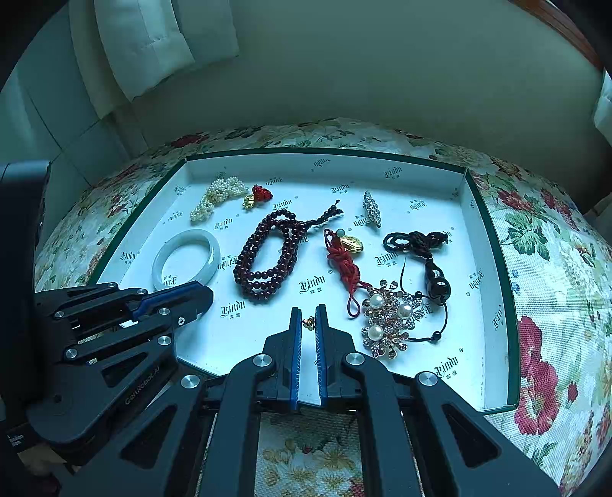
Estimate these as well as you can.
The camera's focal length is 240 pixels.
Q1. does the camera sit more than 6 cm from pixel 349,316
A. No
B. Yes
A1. B

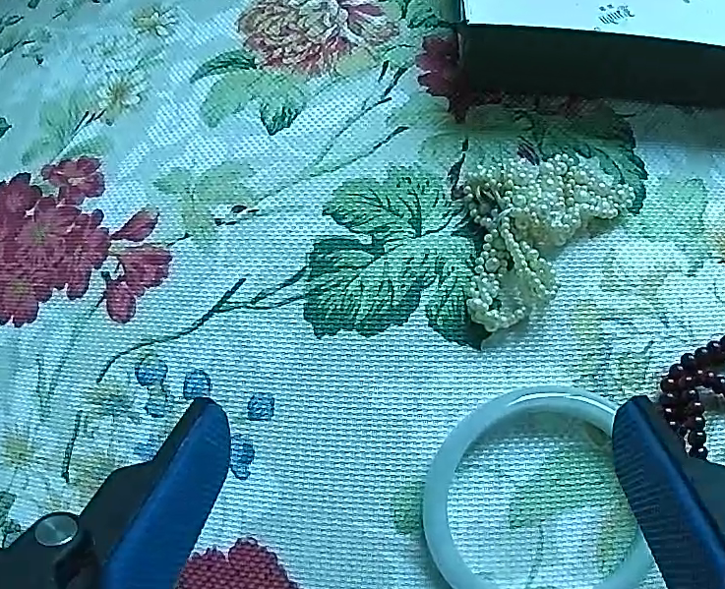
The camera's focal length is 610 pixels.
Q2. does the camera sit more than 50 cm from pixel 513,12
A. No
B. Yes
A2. A

